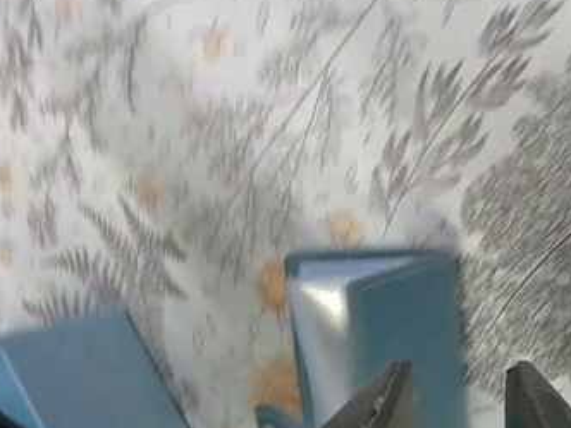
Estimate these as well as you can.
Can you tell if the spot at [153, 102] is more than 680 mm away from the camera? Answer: no
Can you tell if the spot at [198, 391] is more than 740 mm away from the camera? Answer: no
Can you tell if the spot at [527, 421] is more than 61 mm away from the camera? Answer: yes
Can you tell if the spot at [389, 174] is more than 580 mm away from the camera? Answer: no
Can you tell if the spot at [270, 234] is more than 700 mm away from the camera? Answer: no
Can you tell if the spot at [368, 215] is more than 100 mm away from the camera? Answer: yes
